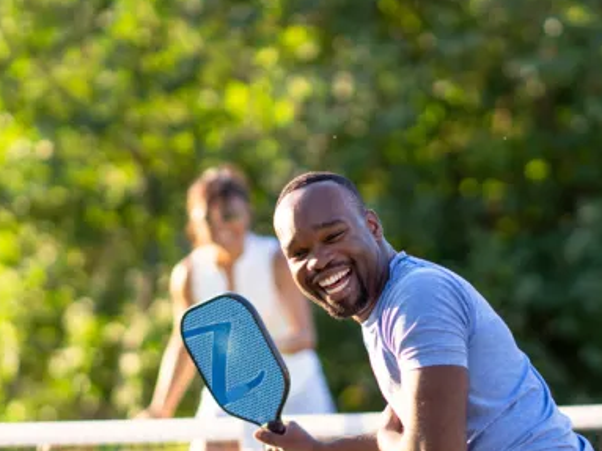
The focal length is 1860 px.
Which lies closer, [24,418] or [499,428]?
[499,428]

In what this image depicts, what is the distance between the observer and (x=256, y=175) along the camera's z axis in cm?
1685

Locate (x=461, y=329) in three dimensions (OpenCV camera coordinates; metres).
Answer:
(0.34, 0.22, 3.91)

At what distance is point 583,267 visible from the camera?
52.7 feet

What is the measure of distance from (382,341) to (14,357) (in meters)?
15.6

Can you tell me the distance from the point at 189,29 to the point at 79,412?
4.11m

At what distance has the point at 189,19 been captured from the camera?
56.9 feet

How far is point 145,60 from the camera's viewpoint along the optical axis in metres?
18.1

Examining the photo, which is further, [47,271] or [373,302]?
[47,271]

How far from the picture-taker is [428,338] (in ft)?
12.6

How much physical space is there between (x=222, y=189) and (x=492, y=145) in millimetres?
8701

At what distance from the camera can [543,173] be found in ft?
55.4

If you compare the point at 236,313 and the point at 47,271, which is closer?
the point at 236,313

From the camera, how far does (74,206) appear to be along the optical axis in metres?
18.3

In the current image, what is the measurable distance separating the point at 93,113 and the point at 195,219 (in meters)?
9.75

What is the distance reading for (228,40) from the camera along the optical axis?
17.3 meters

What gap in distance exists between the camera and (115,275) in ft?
60.7

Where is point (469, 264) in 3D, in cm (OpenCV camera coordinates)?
(149, 35, 1643)

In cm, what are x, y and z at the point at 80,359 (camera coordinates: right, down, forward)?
(-218, 132, 1844)

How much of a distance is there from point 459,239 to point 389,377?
12.8m

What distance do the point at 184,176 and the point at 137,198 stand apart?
557 millimetres
